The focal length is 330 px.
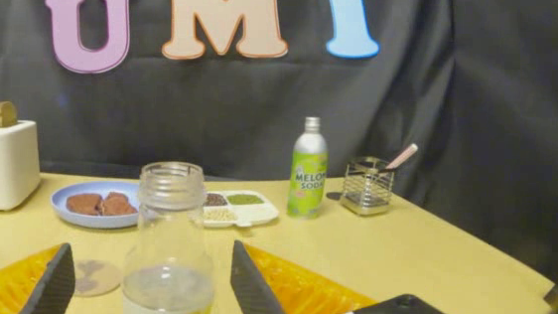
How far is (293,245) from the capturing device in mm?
472

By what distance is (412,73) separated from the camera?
882 mm

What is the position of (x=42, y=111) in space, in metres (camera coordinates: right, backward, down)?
(-0.722, -0.802, -0.151)

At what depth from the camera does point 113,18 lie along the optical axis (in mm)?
765

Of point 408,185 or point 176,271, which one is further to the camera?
point 408,185

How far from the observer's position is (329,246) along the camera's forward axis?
18.63 inches

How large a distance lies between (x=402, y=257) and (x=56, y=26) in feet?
3.624

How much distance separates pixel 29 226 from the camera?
40.9 cm

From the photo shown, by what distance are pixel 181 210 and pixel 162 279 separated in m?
0.048

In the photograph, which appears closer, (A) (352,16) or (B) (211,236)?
(B) (211,236)

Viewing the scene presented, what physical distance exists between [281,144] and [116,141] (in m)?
0.473

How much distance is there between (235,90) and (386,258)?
2.048 ft

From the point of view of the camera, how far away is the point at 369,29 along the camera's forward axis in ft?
2.822

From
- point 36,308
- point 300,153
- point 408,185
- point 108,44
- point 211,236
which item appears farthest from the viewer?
point 408,185

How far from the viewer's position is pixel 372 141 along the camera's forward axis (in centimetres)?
90.8

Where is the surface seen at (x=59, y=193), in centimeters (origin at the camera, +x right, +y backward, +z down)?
(-40.1, -50.6, 9.0)

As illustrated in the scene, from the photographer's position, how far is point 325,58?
866 mm

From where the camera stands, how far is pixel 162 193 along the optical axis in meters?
0.161

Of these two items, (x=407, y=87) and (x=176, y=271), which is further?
(x=407, y=87)

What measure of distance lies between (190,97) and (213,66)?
0.120 meters

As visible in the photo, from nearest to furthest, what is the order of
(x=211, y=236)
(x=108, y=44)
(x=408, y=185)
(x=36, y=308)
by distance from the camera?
(x=36, y=308)
(x=211, y=236)
(x=108, y=44)
(x=408, y=185)

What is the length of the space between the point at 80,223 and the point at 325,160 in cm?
41.7

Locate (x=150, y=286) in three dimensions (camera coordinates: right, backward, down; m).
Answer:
(-0.064, -0.158, 0.085)
